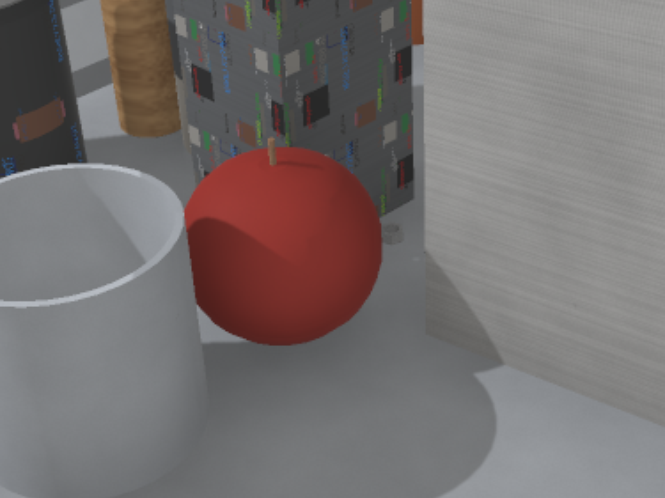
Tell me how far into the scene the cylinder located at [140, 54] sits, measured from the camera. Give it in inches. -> 24.7 in
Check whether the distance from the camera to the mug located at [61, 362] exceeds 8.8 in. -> yes
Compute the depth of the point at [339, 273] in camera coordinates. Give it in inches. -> 18.5 in
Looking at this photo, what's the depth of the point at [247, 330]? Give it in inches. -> 18.8 in
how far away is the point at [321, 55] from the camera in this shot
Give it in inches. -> 20.2 in
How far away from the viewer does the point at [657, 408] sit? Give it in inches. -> 17.9 in
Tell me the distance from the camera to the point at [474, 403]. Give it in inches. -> 18.6 in
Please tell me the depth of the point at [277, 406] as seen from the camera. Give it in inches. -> 18.7 in
